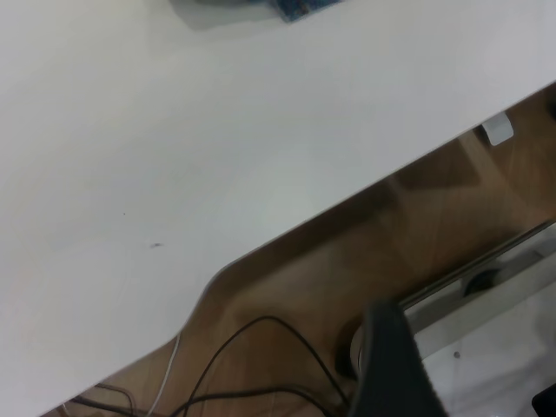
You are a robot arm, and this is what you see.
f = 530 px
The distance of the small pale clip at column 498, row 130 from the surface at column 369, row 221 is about 39 centimetres.
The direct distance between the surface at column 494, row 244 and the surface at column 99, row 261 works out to 116 centimetres.
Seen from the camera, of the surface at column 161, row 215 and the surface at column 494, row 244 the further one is the surface at column 494, row 244.
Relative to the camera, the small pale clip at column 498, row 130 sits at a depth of 135 centimetres.
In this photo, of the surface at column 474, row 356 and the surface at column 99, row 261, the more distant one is the surface at column 474, row 356.
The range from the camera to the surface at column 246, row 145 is 39 centimetres.
